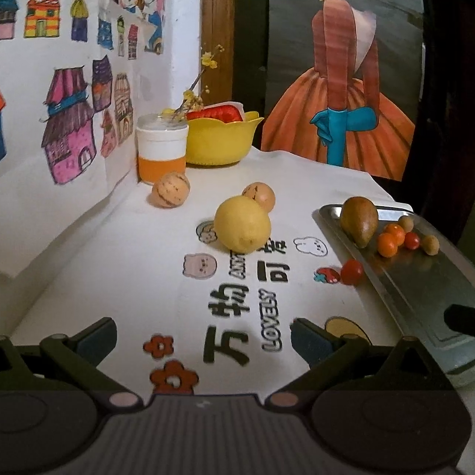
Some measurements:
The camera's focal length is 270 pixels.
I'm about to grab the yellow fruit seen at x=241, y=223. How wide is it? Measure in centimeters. approx. 5.6 cm
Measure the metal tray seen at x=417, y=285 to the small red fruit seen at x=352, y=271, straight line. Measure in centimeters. approx. 9.6 cm
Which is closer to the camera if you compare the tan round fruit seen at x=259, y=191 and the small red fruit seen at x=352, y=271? the small red fruit
